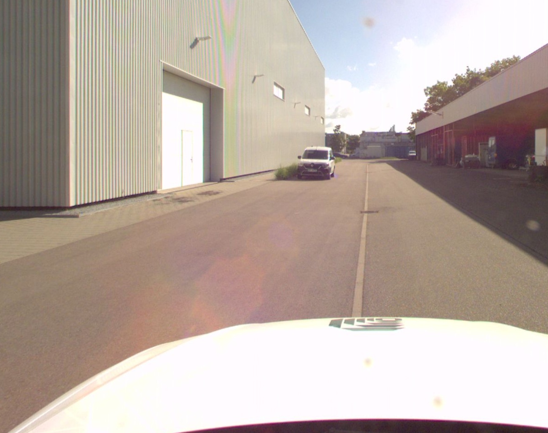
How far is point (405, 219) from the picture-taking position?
32.5 feet

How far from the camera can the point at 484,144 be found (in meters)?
31.7

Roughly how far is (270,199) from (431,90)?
6866 centimetres

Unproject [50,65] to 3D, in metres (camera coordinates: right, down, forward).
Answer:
(-5.07, -3.53, 11.18)

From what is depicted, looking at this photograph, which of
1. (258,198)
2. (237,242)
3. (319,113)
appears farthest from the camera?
(319,113)

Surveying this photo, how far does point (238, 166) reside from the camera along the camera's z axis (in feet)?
80.3

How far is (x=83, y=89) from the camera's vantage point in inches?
460

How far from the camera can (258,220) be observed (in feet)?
34.2

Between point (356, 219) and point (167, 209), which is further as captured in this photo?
point (167, 209)

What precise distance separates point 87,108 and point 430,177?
56.8 ft

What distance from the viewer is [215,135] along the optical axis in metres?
21.9

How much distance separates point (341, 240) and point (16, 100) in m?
8.47

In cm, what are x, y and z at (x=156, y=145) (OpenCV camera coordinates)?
(-367, -235, 1544)

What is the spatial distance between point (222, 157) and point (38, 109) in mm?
11103

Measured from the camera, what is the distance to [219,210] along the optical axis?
39.4 feet

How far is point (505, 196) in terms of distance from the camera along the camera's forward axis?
12.7 m

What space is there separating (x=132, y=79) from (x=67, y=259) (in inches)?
325

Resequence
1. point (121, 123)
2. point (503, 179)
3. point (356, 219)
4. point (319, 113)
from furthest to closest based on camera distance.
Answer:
point (319, 113) → point (503, 179) → point (121, 123) → point (356, 219)

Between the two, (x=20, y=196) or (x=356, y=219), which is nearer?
(x=356, y=219)

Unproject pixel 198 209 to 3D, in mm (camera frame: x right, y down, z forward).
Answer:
(-1831, -234, 12259)

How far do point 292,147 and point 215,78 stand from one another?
20.6 m

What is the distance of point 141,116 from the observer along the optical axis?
567 inches

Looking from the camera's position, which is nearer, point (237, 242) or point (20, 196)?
point (237, 242)
